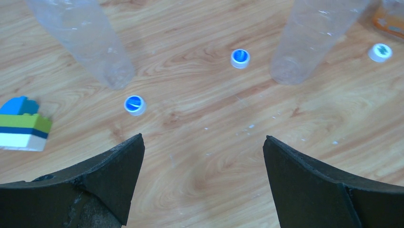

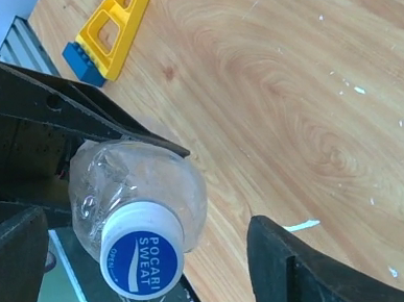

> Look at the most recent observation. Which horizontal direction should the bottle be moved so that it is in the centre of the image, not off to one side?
Right.
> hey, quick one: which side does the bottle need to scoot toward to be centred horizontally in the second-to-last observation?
Right.
